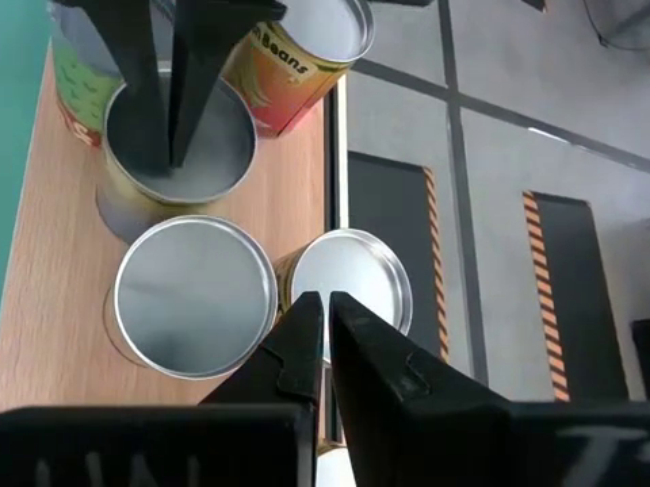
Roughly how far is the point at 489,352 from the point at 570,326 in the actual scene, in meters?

~0.509 m

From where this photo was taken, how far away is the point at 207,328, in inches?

~7.1 in

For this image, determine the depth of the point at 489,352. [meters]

~1.711 m

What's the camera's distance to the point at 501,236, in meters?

~1.905 m

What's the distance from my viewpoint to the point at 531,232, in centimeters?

~200.2 cm

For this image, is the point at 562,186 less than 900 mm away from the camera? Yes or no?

no

